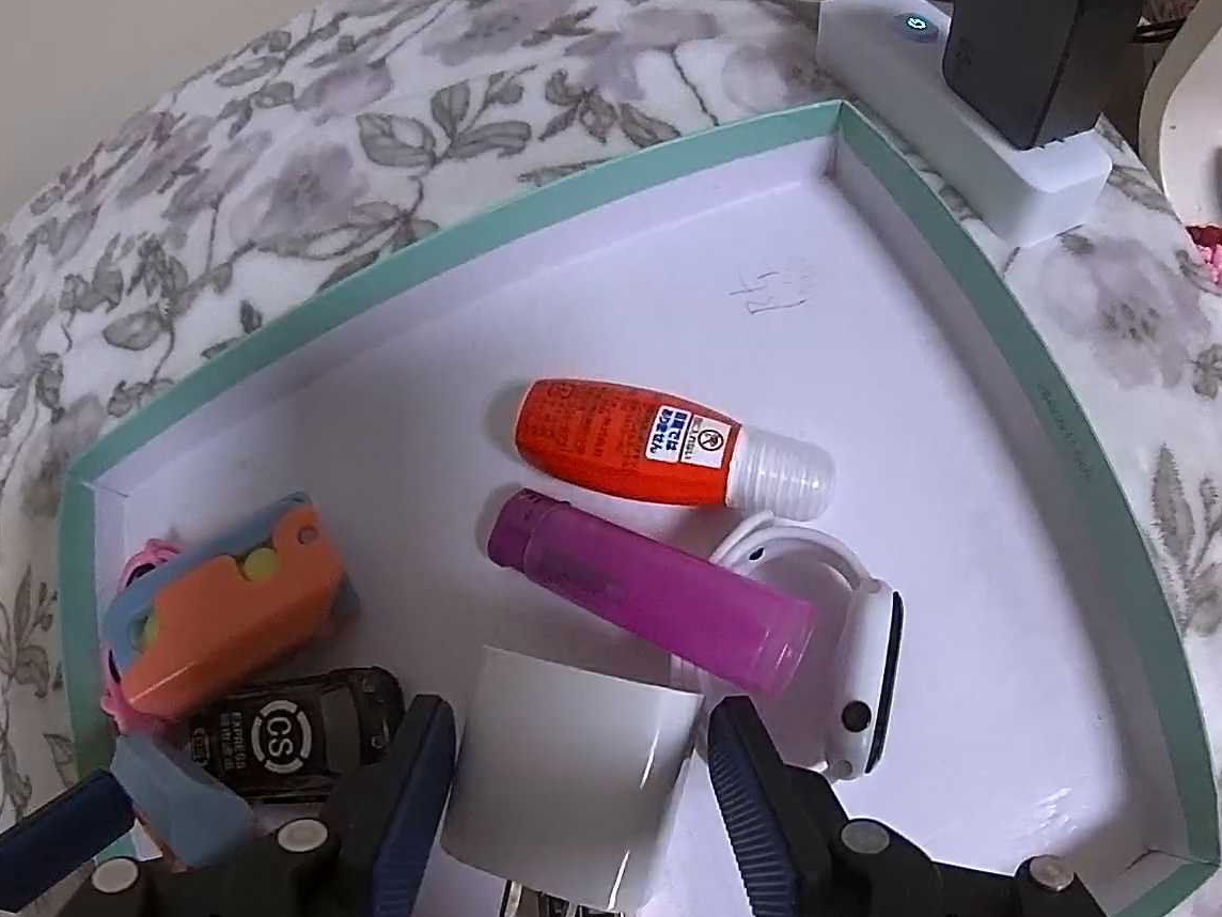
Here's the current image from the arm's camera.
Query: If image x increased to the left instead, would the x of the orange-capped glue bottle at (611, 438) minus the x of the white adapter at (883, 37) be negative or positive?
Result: positive
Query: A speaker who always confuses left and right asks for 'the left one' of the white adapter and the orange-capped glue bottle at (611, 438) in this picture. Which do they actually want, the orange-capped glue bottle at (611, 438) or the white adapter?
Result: the white adapter
